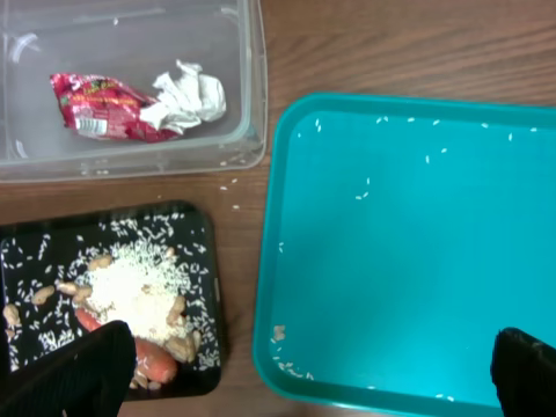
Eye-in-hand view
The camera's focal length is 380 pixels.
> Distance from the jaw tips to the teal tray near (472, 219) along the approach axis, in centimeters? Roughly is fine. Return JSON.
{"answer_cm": 25}
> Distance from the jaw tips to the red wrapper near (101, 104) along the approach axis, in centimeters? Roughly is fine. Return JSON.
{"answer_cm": 32}
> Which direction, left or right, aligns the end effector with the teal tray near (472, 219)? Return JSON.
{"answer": "right"}
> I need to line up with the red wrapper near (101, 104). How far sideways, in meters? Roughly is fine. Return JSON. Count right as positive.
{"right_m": -0.22}
